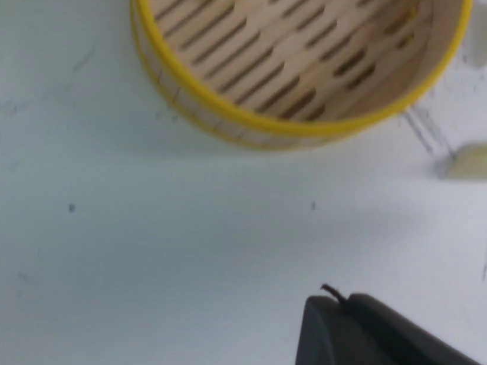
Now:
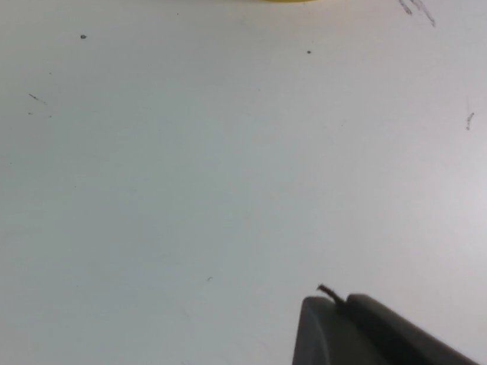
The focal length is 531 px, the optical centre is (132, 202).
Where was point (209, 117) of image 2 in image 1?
[206, 289]
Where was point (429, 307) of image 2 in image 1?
out of view
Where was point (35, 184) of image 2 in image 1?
out of view
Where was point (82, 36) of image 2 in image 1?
[71, 208]
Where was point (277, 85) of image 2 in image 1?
[278, 248]
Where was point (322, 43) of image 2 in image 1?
[328, 195]
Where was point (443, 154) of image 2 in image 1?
[453, 316]
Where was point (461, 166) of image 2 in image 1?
[472, 328]
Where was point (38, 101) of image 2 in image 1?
[30, 284]
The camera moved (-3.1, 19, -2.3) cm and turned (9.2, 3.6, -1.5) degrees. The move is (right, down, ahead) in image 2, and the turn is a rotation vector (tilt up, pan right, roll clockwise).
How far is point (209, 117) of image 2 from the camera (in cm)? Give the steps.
Match in image 1: (206, 289)
Lens distortion: small
Corrected for the turn = (206, 289) rotated by (-9.2, -3.6, 1.5) degrees = (171, 380)
Shift in y = 380 - 117 = 263 px
Pixels from centre = 380 - 202 = 178 px
Depth = (focal length * move down - pixels from centre * move ahead) / shift = (531 * 19 - 178 * (-2.3)) / 263 = (10089 - (-409.4)) / 263 = 10498.4 / 263 = 39.9 cm
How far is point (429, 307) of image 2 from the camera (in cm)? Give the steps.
Match in image 1: out of view, so can't triangulate
Estimated depth ≈ 38.1 cm
